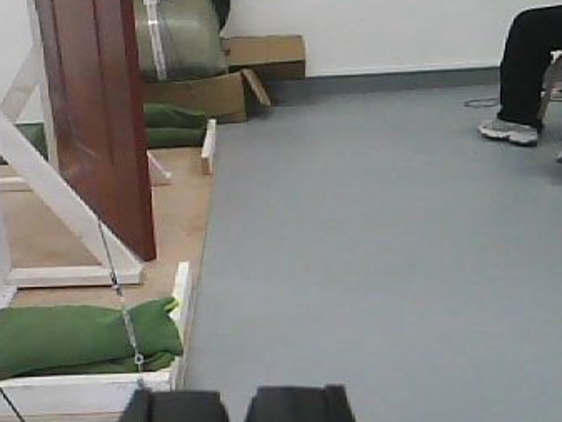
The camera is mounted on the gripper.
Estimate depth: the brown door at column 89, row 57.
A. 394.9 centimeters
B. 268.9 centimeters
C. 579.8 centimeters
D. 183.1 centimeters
B
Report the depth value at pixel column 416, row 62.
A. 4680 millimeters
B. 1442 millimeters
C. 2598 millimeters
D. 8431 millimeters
A
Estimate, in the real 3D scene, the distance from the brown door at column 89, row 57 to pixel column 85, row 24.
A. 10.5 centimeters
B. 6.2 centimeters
A
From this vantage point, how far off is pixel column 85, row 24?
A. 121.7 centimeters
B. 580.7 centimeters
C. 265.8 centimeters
C
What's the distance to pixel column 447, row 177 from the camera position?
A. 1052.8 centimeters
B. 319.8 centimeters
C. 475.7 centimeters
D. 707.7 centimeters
B
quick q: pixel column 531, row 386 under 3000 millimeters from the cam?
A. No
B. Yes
B
